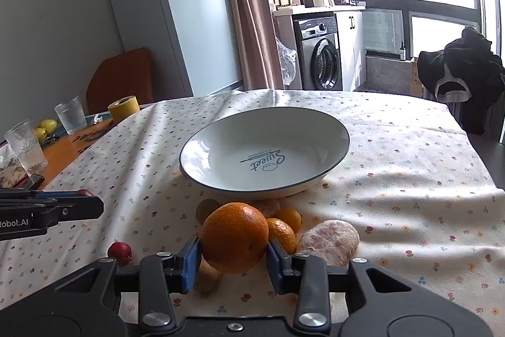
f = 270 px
Q1. Considering only width, is the orange seen at (235, 237) too wide to pass between fingers opened to 0.02 m? Write 1 for yes and 0 for no.
A1. 1

Q2. In this image, would the orange seen at (235, 237) be right or left of the empty white bowl seen at (334, 129)?
A2. left

Q3. Suppose the empty white bowl seen at (334, 129) doesn't move. Would the orange seen at (235, 237) have to travel farther from the camera or closer to the camera to reach it?
A3. farther

Q4. To reach the orange seen at (235, 237) in this image, which way should the empty white bowl seen at (334, 129) go vertically?
A4. down

